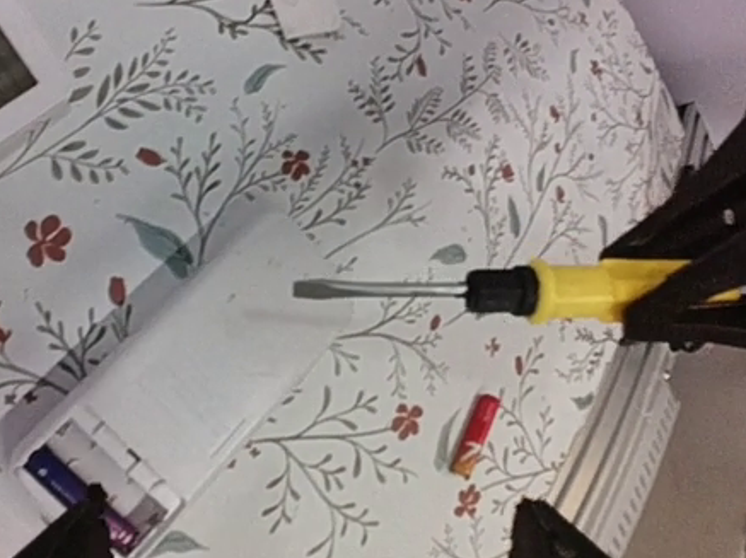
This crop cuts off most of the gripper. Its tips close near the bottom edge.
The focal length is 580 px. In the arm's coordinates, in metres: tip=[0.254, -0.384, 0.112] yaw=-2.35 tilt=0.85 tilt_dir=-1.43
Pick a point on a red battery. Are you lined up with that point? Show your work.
Red battery: pixel (485, 408)
Spot straight below the gripper: (144, 454)
Offset right in the picture ≈ 0.170 m
Offset up in the picture ≈ 0.004 m
Picture right, in the arm's axes = (cos(yaw), sin(yaw)) = (cos(-2.35), sin(-2.35)) = (-0.703, -0.711)
Picture up, in the arm's axes = (-sin(yaw), cos(yaw)) = (0.711, -0.703)
Move = offset right × picture right + offset up × picture up = 0.170 × (-0.703, -0.711) + 0.004 × (0.711, -0.703) = (-0.117, -0.124) m
Target = tip + move = (0.254, -0.384) + (-0.117, -0.124) = (0.137, -0.508) m
Distance to move = √((-0.117)² + (-0.124)²) = 0.170 m
Lined up (within 0.02 m)? 0.170 ≥ 0.02, so no
